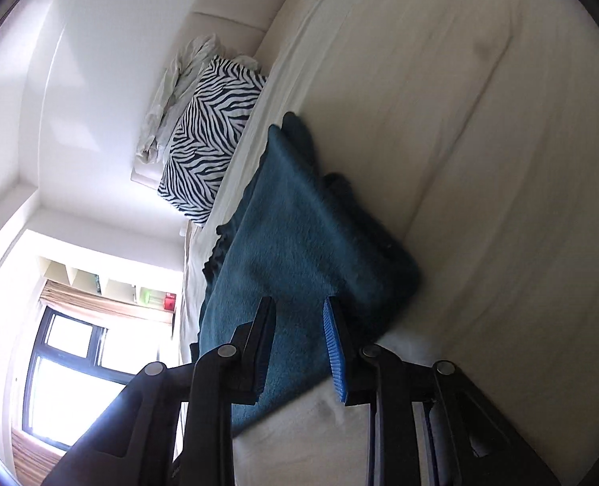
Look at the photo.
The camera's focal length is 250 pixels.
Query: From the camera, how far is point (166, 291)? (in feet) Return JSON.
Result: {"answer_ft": 6.7}
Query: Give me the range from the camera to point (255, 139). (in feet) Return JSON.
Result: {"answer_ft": 1.1}
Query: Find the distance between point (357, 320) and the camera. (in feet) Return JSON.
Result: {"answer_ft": 0.3}
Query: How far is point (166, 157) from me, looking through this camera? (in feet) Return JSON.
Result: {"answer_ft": 2.4}
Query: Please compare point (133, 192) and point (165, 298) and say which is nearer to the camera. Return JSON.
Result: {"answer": "point (133, 192)"}
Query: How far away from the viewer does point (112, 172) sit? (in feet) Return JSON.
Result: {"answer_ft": 5.1}
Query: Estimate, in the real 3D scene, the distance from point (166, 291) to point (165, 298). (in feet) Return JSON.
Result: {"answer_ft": 0.7}
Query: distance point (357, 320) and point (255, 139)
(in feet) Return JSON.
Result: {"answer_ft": 1.0}
